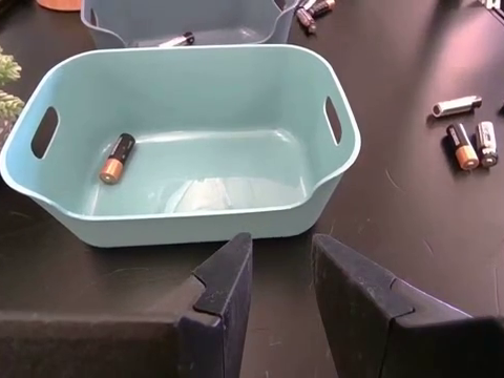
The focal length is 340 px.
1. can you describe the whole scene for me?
a light teal plastic bin with handle holes sits on a dark, scuffed tabletop, with a greyish bin behind it. batteries and similar small cylinders are in the bins and scattered on the table, and a bit of greenery pokes in at the left edge. two dark gripper jaws reach in from the bottom.
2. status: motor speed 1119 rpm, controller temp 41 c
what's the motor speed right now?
1119 rpm
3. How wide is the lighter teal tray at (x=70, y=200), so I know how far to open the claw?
7.8 in
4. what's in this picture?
a gripper's dark jaws are in front of a light teal bin on a dark table, with a battery in the bin and more small cylinders around it.
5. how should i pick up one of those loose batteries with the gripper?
close the jaws gently across the middle of its sides, keeping metal off both ends at once.
